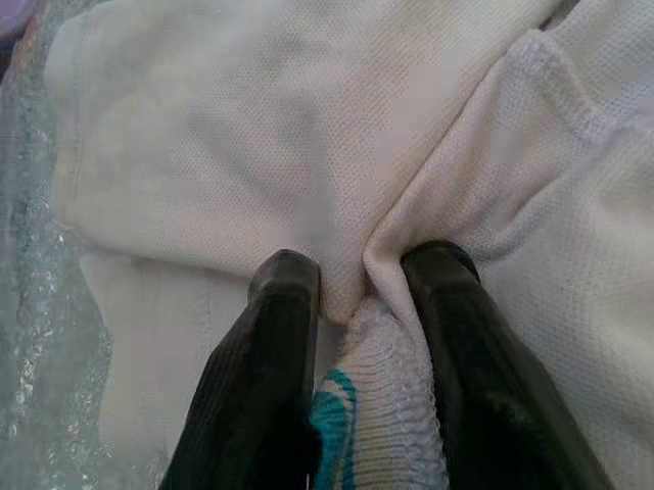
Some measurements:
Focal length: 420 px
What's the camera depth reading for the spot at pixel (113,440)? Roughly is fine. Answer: Roughly 6 inches from the viewpoint.
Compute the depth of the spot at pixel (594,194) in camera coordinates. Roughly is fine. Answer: The camera is 3 inches from the spot at pixel (594,194).
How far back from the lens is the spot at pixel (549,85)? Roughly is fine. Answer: Depth: 3 inches.
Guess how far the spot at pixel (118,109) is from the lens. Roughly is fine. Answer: The depth is 6 inches.
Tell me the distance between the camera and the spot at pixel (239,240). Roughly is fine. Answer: Depth: 4 inches.
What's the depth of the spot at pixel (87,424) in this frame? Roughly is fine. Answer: The spot at pixel (87,424) sits about 6 inches away.
